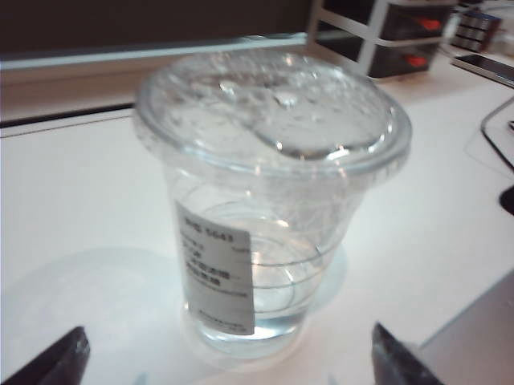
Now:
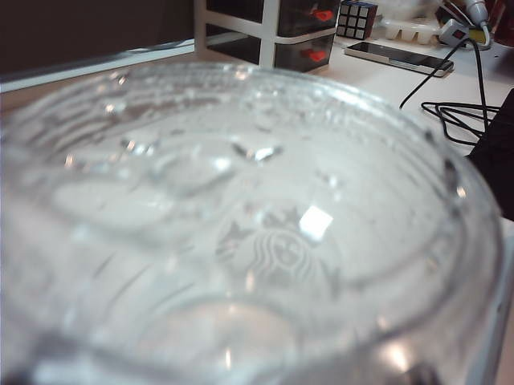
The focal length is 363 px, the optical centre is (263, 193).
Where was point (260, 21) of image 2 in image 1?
[367, 23]
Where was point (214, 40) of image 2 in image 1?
[324, 36]
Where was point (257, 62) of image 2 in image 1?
[355, 60]
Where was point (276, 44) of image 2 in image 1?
[377, 45]
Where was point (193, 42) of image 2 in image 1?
[305, 35]
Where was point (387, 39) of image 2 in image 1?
[504, 55]
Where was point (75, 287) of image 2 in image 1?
[173, 199]
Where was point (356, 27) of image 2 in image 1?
[472, 39]
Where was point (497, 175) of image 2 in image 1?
out of view
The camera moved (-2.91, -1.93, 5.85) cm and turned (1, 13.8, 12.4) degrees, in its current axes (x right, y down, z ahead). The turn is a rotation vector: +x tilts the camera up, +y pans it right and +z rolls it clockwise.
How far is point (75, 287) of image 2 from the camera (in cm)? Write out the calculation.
Same point in image 1: (173, 199)
Lens distortion: small
With the camera's turn undone = (173, 199) rotated by (-1, -13.8, -12.4) degrees = (77, 237)
Parallax in y = 237 − 287 = -50 px
Pixels from centre = 237 − 193 = 44 px
Depth = (focal length × move down − pixels from centre × move ahead) / parallax = (363 × (-1.93) − 44 × 5.85) / (-50) = (-700.59 − 257.4) / (-50) = -957.99 / (-50) = 19.2 cm
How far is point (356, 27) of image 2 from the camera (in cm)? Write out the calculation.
Same point in image 1: (472, 39)
Lens distortion: small
With the camera's turn undone = (472, 39) rotated by (-1, -13.8, -12.4) degrees = (335, 31)
Parallax in x = 335 − 356 = -21 px
Pixels from centre = 335 − 263 = 72 px
Depth = (focal length × move right − pixels from centre × move ahead) / parallax = (363 × (-2.91) − 72 × 5.85) / (-21) = (-1056.33 − 421.2) / (-21) = -1477.53 / (-21) = 70.4 cm
